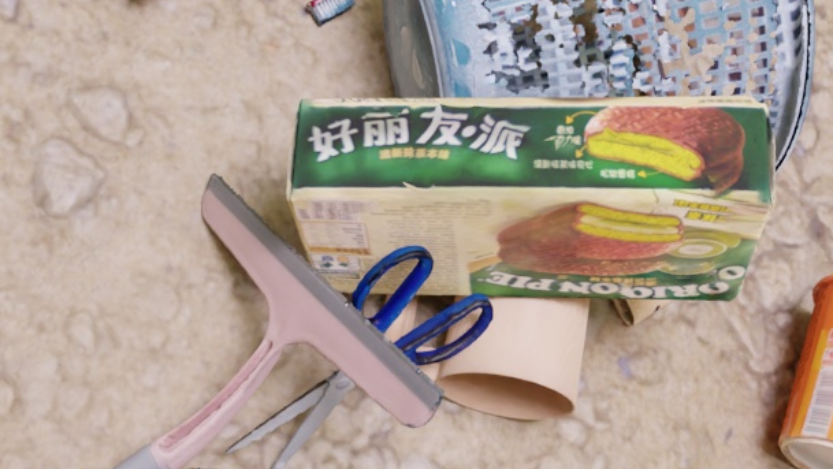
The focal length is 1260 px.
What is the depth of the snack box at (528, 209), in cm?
66.7
